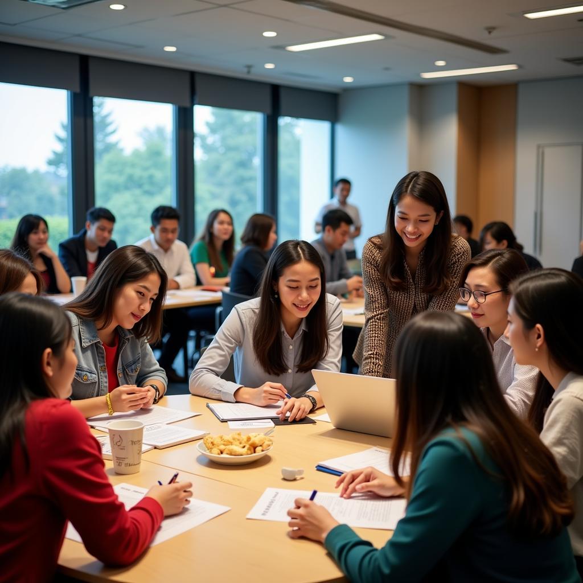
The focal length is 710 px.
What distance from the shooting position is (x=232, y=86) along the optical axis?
788 cm

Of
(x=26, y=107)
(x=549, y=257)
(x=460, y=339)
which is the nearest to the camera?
(x=460, y=339)

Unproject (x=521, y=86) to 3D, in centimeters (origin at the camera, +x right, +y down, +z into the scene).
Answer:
(283, -253, 872)

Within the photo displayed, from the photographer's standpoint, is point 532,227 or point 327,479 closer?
point 327,479

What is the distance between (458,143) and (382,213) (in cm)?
124

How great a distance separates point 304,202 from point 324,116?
1.13 meters

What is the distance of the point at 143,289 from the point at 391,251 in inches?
38.6

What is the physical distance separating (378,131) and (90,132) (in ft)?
12.3

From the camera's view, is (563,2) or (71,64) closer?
(563,2)

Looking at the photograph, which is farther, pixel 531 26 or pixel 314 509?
pixel 531 26

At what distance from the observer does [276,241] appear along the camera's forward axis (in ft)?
28.1

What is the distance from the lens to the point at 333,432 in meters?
2.18

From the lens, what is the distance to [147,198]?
733 cm

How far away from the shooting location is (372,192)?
903 centimetres

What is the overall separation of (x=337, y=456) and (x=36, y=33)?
5092 millimetres

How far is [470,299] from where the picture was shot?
2.31 metres

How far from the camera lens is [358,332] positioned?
4.93 m

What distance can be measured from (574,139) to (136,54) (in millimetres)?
5130

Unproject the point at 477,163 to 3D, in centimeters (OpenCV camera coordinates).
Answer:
(241, -166, 919)

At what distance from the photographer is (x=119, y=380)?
2514 millimetres

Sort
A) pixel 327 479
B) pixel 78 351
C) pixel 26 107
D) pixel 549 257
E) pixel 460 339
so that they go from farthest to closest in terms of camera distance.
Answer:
pixel 549 257 > pixel 26 107 > pixel 78 351 > pixel 327 479 > pixel 460 339

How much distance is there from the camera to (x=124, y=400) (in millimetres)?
2242

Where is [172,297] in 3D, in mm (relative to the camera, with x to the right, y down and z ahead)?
(-882, 44, 5238)
